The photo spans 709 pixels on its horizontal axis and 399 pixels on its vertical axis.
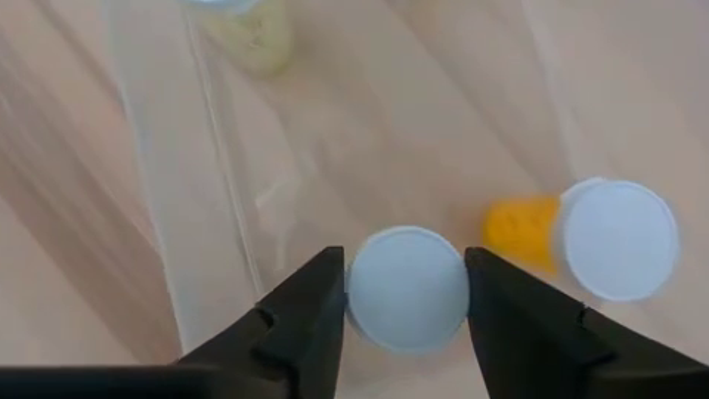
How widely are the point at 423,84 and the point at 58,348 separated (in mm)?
155

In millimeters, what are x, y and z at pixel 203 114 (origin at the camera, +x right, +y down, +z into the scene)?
(-53, -30, 169)

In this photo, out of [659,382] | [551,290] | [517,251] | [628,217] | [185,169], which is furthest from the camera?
[185,169]

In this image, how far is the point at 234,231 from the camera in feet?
0.552

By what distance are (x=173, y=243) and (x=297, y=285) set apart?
0.324 ft

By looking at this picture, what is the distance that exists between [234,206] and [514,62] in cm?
11.3

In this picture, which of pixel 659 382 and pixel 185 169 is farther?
pixel 185 169

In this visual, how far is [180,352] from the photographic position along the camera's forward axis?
0.167 meters

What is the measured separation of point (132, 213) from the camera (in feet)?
0.549

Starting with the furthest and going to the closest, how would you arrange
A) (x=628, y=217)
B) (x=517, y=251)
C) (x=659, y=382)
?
(x=517, y=251) > (x=628, y=217) > (x=659, y=382)

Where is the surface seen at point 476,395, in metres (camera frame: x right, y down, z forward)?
(0.042, 0.068, 0.167)

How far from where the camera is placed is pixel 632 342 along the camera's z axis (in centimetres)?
6.4

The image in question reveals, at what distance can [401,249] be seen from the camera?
0.103 meters

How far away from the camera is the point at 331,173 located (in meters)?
0.168

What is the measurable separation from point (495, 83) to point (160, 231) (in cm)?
12.9

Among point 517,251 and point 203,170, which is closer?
point 517,251

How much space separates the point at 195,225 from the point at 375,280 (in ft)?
0.293

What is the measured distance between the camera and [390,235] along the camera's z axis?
0.341 feet

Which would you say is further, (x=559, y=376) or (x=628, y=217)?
(x=628, y=217)

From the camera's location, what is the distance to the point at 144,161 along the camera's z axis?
0.168 meters

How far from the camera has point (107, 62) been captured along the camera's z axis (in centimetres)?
16.8

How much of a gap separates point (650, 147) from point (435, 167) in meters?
0.081

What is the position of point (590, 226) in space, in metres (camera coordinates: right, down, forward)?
(0.056, 0.006, 0.112)
